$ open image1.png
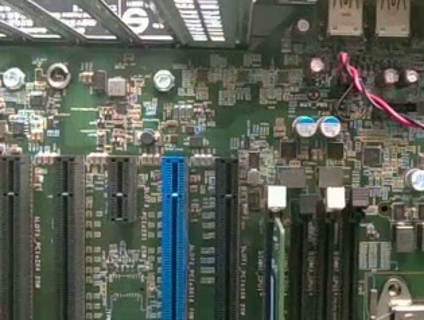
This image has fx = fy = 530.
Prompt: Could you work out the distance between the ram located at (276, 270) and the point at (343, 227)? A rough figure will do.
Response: 4 cm

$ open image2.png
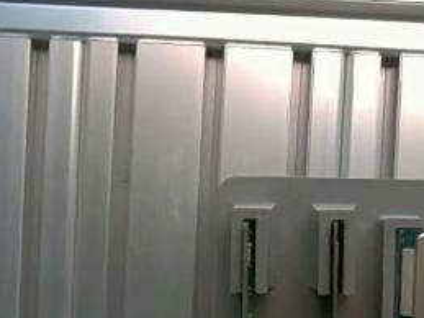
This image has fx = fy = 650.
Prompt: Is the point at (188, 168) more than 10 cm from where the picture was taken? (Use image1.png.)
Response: Yes

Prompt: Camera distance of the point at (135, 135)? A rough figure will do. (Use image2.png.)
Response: 30 cm

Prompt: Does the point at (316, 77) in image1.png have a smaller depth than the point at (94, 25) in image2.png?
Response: Yes

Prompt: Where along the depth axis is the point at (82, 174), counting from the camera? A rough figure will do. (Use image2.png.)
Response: 30 cm

